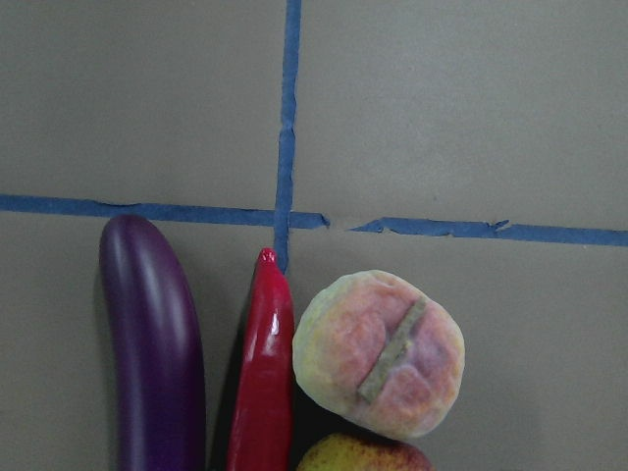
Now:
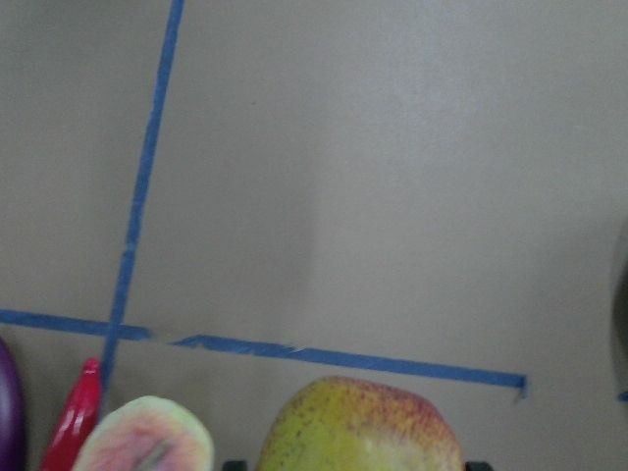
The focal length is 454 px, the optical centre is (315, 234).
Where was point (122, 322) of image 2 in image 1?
[291, 208]
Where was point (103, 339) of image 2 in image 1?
[273, 229]
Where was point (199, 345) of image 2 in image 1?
[386, 229]
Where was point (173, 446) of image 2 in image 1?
[425, 309]
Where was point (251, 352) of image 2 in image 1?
[449, 233]
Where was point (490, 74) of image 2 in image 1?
out of view
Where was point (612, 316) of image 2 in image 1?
out of view
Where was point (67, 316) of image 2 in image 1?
[225, 206]
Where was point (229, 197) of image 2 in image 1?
[394, 65]
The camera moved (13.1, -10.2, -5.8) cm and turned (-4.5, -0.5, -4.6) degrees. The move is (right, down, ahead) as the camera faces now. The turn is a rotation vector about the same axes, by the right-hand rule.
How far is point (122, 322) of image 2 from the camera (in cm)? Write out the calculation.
Same point in image 1: (291, 208)
Lens distortion: small
Corrected for the turn = (291, 208) rotated by (4.5, 0.5, 4.6) degrees = (298, 170)
Disparity in x = 298 - 122 = 176 px
Pixels from centre = 298 - 315 = -17 px
Depth = (focal length * move right - pixels from centre * move ahead) / disparity = (454 * 13.1 - (-17) * (-5.8)) / 176 = (5947.4 - 98.6) / 176 = 5848.8 / 176 = 33.2 cm
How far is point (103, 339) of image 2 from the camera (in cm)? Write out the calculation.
Same point in image 1: (273, 229)
Lens distortion: small
Corrected for the turn = (273, 229) rotated by (4.5, 0.5, 4.6) degrees = (279, 190)
Disparity in x = 279 - 103 = 176 px
Pixels from centre = 279 - 315 = -36 px
Depth = (focal length * move right - pixels from centre * move ahead) / disparity = (454 * 13.1 - (-36) * (-5.8)) / 176 = (5947.4 - 208.8) / 176 = 5738.6 / 176 = 32.6 cm
